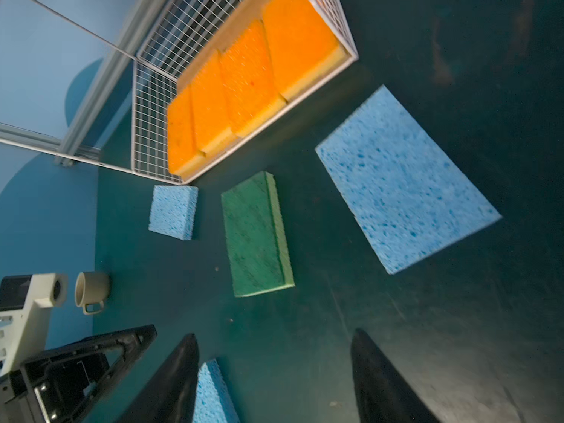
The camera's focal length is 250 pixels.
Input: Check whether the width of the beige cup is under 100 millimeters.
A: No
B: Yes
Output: B: Yes
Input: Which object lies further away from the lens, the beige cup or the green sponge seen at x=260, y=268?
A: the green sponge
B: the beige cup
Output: B: the beige cup
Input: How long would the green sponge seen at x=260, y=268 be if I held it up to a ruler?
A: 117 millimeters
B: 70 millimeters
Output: A: 117 millimeters
